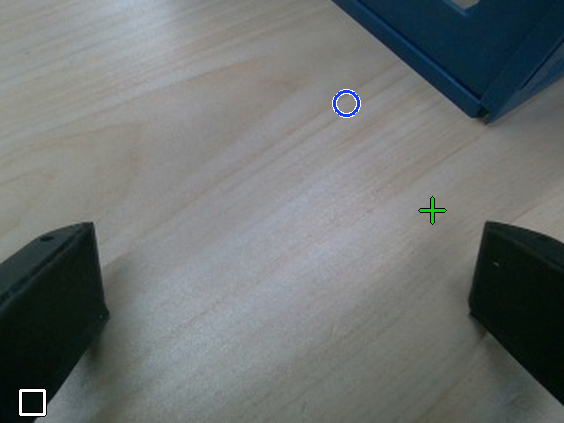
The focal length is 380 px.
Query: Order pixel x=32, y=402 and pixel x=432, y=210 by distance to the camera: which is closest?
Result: Pixel x=32, y=402.
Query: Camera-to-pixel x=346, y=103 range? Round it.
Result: 5 inches.
